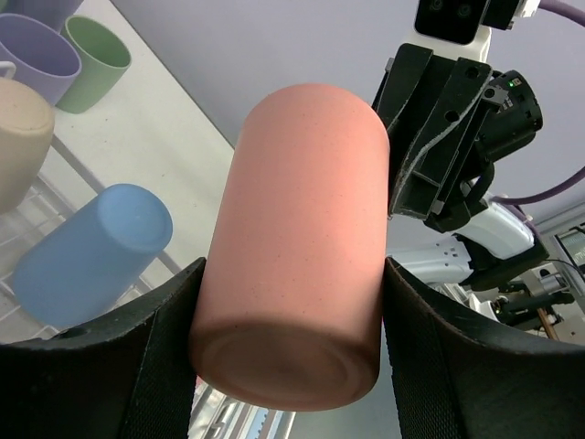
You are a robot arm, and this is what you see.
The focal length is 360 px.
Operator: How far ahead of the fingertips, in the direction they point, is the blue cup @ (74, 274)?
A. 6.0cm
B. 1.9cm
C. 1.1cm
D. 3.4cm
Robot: A.
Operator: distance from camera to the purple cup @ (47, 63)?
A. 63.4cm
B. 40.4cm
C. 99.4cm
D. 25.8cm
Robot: B.
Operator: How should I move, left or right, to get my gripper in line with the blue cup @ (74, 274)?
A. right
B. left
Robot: B.
